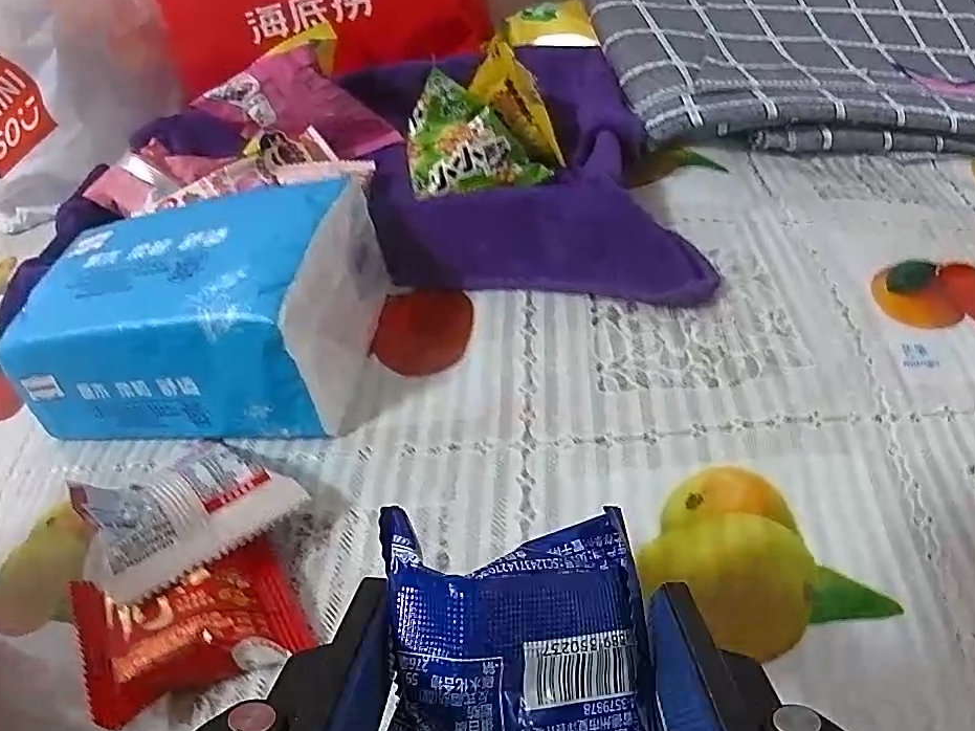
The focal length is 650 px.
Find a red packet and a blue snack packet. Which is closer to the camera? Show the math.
Red packet: at (229, 619), depth: about 15.4 cm
Blue snack packet: at (521, 662), depth: about 10.3 cm
Compare the depths: 10.3 < 15.4
Closer: blue snack packet
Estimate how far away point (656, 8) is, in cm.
34.8
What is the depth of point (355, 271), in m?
0.234
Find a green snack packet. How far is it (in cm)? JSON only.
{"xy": [462, 147], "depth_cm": 27.5}
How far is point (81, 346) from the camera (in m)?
0.196
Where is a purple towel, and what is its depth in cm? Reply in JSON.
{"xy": [573, 231], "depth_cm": 23.8}
